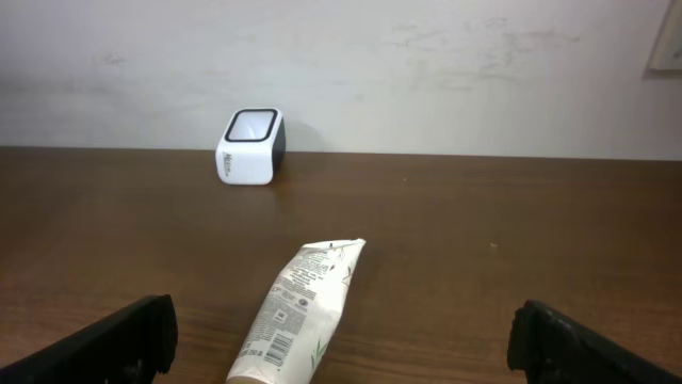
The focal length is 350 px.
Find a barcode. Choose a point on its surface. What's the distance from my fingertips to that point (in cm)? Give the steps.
Where the fingertips would meet: at (337, 318), depth ≈ 9.5 cm
Barcode: at (280, 346), depth ≈ 23.7 cm
Ahead = object depth − fingertip depth = 23.7 − 9.5 = 14.2 cm
Right of the fingertips ≈ -3.9 cm
Down from the fingertips ≈ 7.2 cm
Straight-line distance = √(ahead² + right² + down²) = √(14.2² + (-3.9)² + 7.2²) = 16.4 cm
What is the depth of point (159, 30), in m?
0.593
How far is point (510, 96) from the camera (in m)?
0.544
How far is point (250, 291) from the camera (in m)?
0.345
